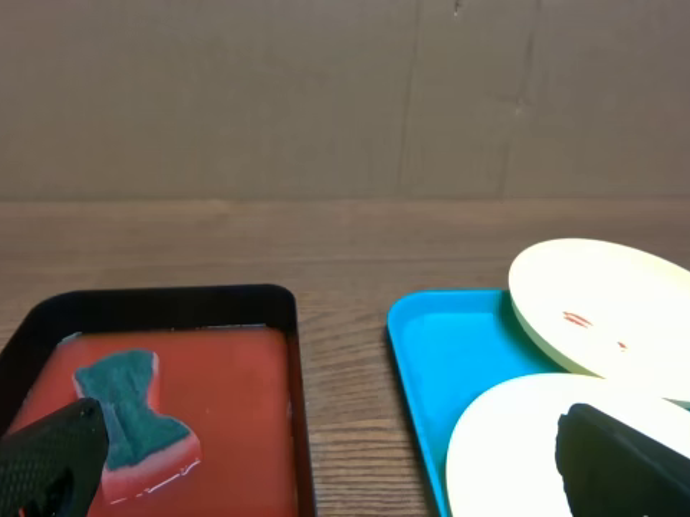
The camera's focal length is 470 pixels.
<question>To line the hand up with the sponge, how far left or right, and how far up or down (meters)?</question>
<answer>0.096 m to the left, then 0.127 m down</answer>
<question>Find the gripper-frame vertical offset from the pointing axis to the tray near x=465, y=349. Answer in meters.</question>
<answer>0.152 m down</answer>
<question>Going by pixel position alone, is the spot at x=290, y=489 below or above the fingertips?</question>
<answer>below</answer>
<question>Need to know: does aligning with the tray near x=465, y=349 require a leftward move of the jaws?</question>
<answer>no</answer>
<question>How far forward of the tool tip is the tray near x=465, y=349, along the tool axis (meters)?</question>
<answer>0.227 m</answer>
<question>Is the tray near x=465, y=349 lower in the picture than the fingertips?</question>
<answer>no</answer>
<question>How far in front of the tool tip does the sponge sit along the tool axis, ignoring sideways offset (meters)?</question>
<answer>0.109 m</answer>
